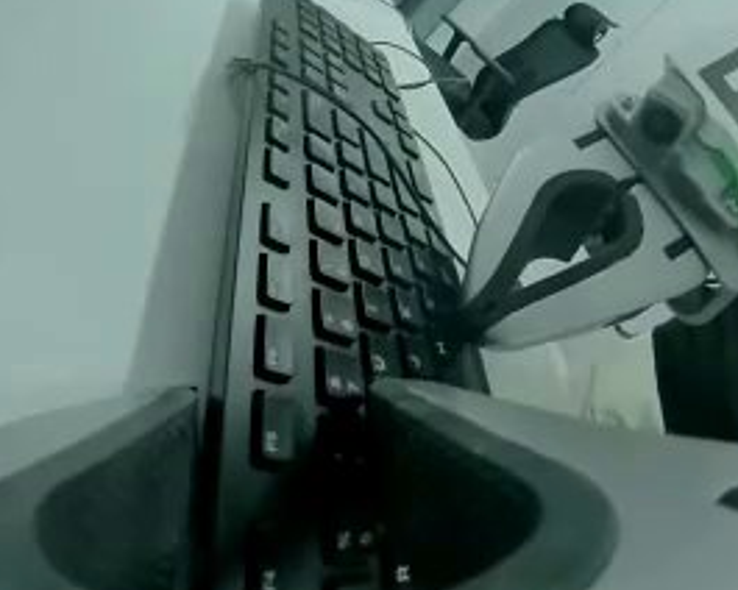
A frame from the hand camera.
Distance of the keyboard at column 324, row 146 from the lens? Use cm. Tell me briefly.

Around 17 cm.

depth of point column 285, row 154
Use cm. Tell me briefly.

Roughly 15 cm from the viewpoint.

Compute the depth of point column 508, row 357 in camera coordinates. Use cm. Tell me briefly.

About 25 cm from the camera.

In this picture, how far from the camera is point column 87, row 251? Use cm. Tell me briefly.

Estimated at 11 cm.

